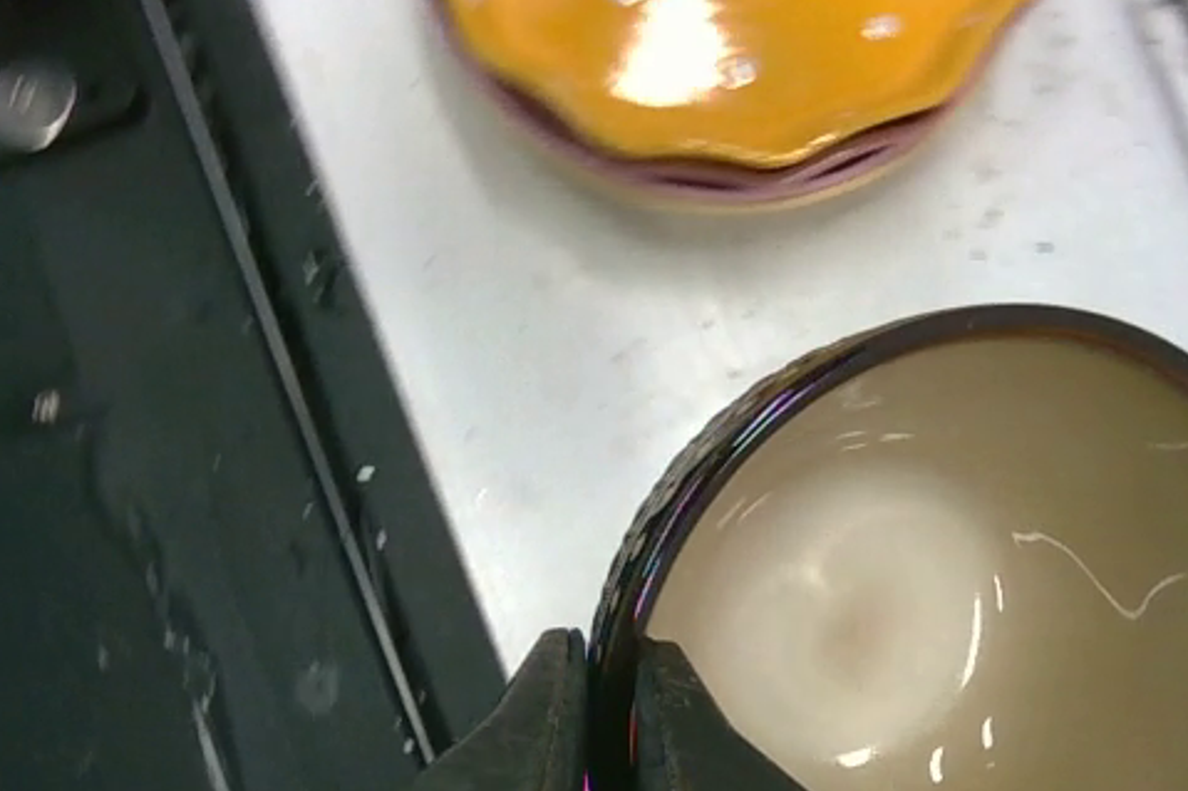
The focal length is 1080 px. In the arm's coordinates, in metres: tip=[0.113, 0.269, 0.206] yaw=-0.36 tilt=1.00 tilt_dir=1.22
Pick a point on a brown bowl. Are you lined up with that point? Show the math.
Brown bowl: at (968, 559)
Going straight down, the gripper lands at: (631, 655)
Offset right in the picture ~ 0.058 m
Offset up in the picture ~ 0.016 m
Picture right, in the arm's axes = (cos(yaw), sin(yaw)) = (cos(-0.36), sin(-0.36)) = (0.936, -0.352)
Picture up, in the arm's axes = (-sin(yaw), cos(yaw)) = (0.352, 0.936)
Move = offset right * picture right + offset up * picture up = 0.058 * (0.936, -0.352) + 0.016 * (0.352, 0.936) = (0.060, -0.005) m
New position = tip + move = (0.113, 0.269) + (0.060, -0.005) = (0.173, 0.264) m
Length of the move = sqrt(0.060**2 + (-0.005)**2) = 0.060 m
Lined up (within 0.02 m)? 0.060 >= 0.02, so no
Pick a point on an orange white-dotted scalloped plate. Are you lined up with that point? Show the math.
Orange white-dotted scalloped plate: at (727, 45)
Going straight down, the gripper lands at: (631, 655)
Offset right in the picture ~ 0.030 m
Offset up in the picture ~ 0.183 m
Picture right, in the arm's axes = (cos(yaw), sin(yaw)) = (cos(-0.36), sin(-0.36)) = (0.936, -0.352)
Picture up, in the arm's axes = (-sin(yaw), cos(yaw)) = (0.352, 0.936)
Move = offset right * picture right + offset up * picture up = 0.030 * (0.936, -0.352) + 0.183 * (0.352, 0.936) = (0.092, 0.161) m
New position = tip + move = (0.113, 0.269) + (0.092, 0.161) = (0.205, 0.430) m
Length of the move = sqrt(0.092**2 + 0.161**2) = 0.185 m
Lined up (within 0.02 m)? 0.185 >= 0.02, so no
